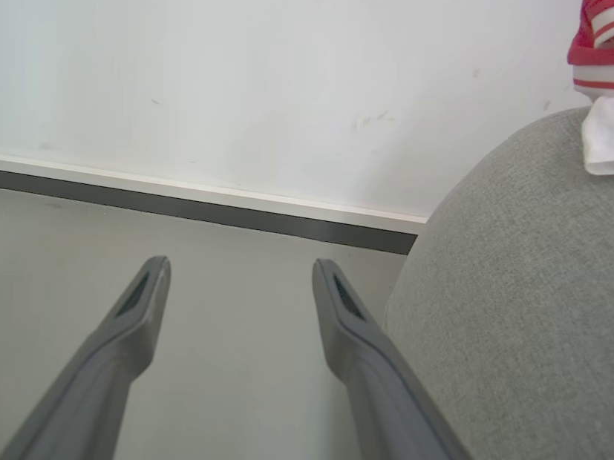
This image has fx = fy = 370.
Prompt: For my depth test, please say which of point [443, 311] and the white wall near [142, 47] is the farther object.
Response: the white wall near [142, 47]

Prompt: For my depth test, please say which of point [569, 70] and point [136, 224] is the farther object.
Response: point [136, 224]

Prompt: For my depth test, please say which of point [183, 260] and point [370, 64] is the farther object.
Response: point [183, 260]

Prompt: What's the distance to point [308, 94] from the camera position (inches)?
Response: about 18.5 in

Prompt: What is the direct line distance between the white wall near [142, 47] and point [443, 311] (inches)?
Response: about 17.8 in

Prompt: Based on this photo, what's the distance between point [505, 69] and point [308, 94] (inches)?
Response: about 8.7 in

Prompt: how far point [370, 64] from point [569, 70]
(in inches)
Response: about 8.5 in

